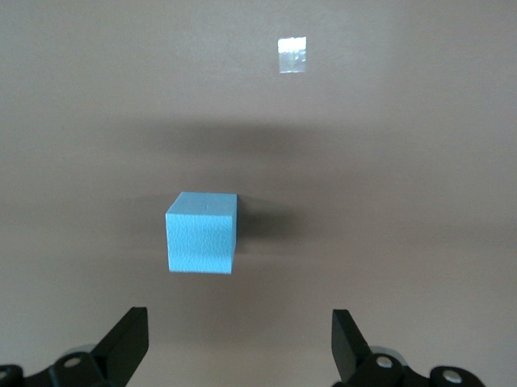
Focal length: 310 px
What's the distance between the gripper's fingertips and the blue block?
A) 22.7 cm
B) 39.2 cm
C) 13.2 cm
C) 13.2 cm
